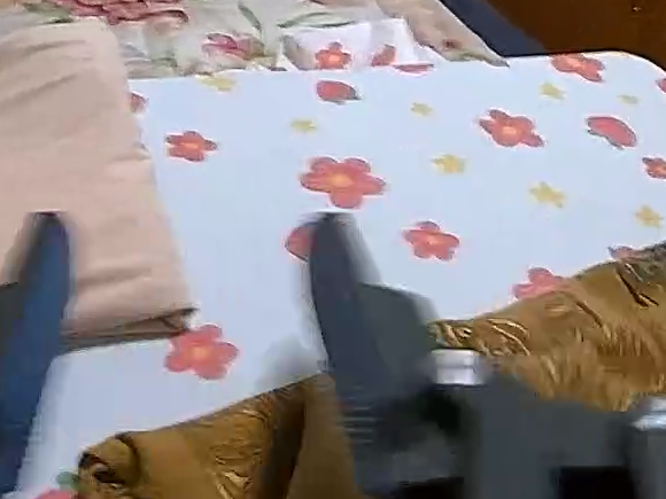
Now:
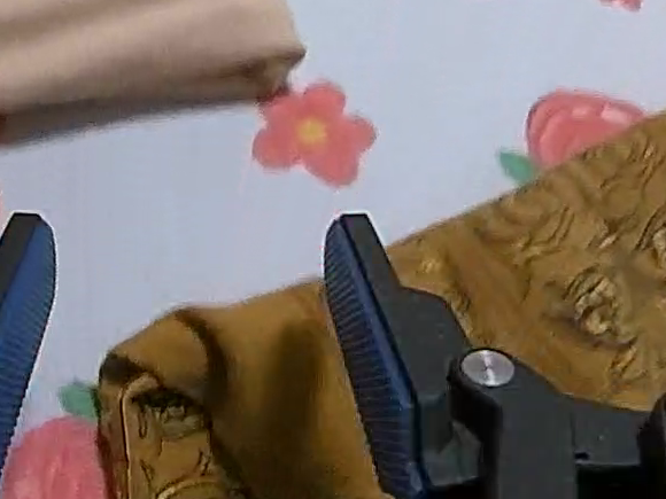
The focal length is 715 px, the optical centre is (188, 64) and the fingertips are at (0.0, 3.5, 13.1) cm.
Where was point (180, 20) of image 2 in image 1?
[121, 293]
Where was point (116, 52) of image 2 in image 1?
[83, 310]
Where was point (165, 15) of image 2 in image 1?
[112, 291]
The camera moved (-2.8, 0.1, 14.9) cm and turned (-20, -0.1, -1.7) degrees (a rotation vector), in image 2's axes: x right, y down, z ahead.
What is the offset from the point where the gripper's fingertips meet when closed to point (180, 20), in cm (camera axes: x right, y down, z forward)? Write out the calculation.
Same point in image 1: (121, 293)
Lens distortion: small
With the camera's turn undone = (121, 293) rotated by (20, 0.1, 1.7) degrees = (123, 34)
Parallax in x = 123 - 180 = -57 px
Pixels from centre = 123 - 188 = -65 px
Depth = (focal length · move right - pixels from centre · move ahead) / parallax = (715 · (-2.8) - (-65) · 14.9) / (-57) = (-2002 - (-968.5)) / (-57) = -1033.5 / (-57) = 18.1 cm
Right of the camera = (x - centre x) · depth / focal length = (180 - 188) · 18.1 / 715 = -0.2 cm
Down from the camera = (y - centre y) · depth / focal length = (20 - 64) · 18.1 / 715 = -1.1 cm
Offset = (right, down, depth) - fingertips = (-0.2, -1.1, 18.1) - (0.0, 3.5, 13.1) = (-0.2, -4.6, 5.0) cm
If I closed now, would that point be between the fingertips? no
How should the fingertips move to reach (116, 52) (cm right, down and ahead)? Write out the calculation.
Same point in image 1: (83, 310)
Lens distortion: too large to triangulate
Depth ≈ 17.8 cm
Right of the camera = (x - centre x) · depth / focal length = (116 - 188) · 17.8 / 715 = -1.8 cm
Down from the camera = (y - centre y) · depth / focal length = (52 - 64) · 17.8 / 715 = -0.3 cm
Offset = (right, down, depth) - fingertips = (-1.8, -0.3, 17.8) - (0.0, 3.5, 13.1) = (-1.8, -3.8, 4.7) cm
If I closed now, would that point be between the fingertips? no
